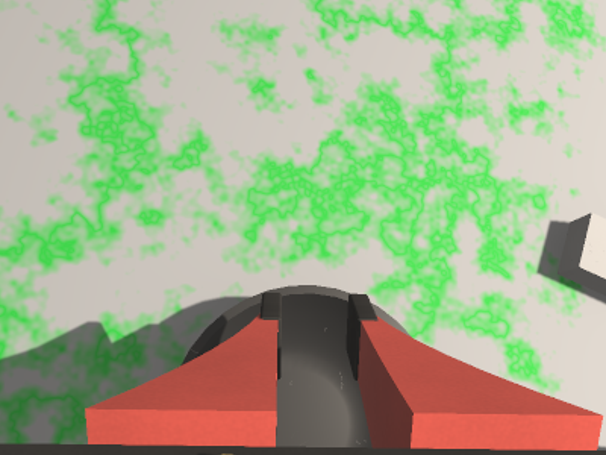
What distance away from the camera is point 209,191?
0.223 metres

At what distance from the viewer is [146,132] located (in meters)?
0.225

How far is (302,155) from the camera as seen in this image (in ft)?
0.776

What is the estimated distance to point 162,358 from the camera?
0.201 m

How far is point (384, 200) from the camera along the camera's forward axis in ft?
0.783

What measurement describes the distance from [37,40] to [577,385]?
0.263 meters

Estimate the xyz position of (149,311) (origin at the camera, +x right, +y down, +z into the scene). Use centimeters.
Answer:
(-5.7, 3.1, 20.5)

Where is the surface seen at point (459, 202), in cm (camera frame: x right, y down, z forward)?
(6.8, -1.1, 24.6)

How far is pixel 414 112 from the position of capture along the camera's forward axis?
254 millimetres

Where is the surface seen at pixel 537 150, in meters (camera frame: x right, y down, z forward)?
(0.107, -0.035, 0.262)

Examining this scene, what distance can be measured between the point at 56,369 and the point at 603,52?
0.289m

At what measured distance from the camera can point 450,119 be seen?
25.7cm

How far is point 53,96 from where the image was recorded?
0.221m

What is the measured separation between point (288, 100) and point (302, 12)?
4.5 cm

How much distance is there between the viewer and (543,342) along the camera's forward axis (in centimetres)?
23.5
